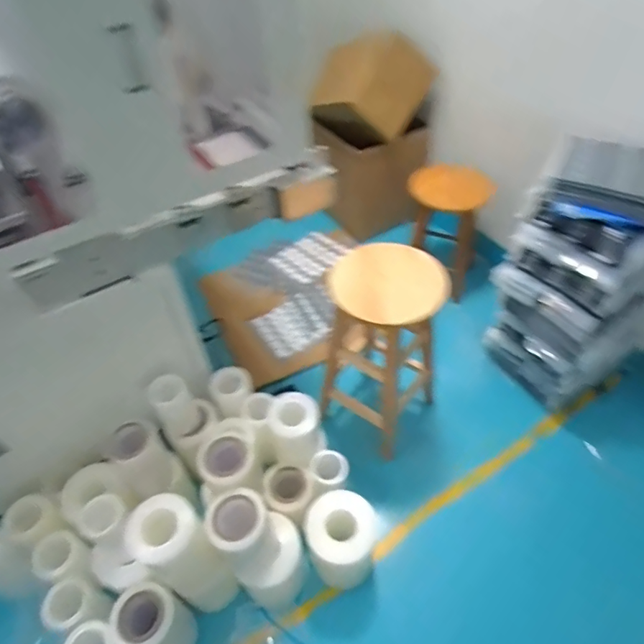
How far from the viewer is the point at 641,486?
1.515 m

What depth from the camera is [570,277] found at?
1.313 meters

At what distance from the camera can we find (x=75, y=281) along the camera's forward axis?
42.73 inches

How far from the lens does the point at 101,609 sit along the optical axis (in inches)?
44.70

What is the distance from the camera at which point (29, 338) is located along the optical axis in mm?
1090

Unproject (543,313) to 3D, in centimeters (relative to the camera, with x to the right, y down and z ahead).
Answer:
(64.3, -2.4, 140.0)

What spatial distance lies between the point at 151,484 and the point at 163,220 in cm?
79.2

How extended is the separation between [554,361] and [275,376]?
0.929 m

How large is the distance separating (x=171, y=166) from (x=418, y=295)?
706mm

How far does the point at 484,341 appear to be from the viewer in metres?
1.767

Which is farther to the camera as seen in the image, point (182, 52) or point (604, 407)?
point (604, 407)

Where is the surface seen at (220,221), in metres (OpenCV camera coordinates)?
(-0.241, -0.239, 1.144)

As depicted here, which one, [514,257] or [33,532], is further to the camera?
[514,257]

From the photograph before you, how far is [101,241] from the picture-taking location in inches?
41.17

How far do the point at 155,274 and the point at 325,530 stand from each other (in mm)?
733

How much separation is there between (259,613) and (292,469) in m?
0.355

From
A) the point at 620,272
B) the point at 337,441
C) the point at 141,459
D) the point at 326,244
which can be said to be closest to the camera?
the point at 620,272

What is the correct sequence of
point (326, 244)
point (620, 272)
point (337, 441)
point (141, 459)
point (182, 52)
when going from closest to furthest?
1. point (182, 52)
2. point (620, 272)
3. point (141, 459)
4. point (337, 441)
5. point (326, 244)

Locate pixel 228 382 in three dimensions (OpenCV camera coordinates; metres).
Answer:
(-0.273, 0.177, 1.406)

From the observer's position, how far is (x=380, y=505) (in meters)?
1.455

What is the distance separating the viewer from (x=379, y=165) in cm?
193.3

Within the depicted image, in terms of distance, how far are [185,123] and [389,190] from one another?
3.576 ft

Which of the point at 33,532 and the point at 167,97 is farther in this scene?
the point at 33,532
